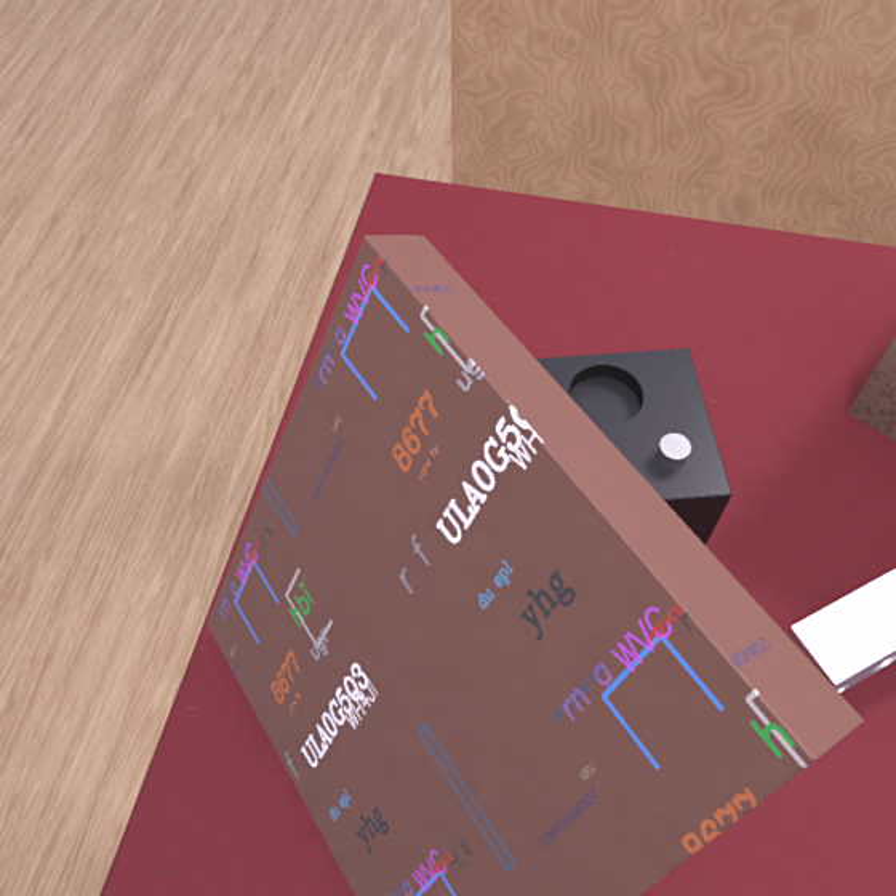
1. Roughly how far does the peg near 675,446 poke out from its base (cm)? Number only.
0.9
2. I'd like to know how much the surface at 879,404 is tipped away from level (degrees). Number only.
90
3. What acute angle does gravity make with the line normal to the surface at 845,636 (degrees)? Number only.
0
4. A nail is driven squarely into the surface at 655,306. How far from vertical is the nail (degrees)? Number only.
0
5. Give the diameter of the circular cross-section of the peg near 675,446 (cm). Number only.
1.2
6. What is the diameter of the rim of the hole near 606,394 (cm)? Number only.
3.1
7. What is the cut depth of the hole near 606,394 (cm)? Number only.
0.9
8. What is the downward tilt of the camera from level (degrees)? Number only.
57
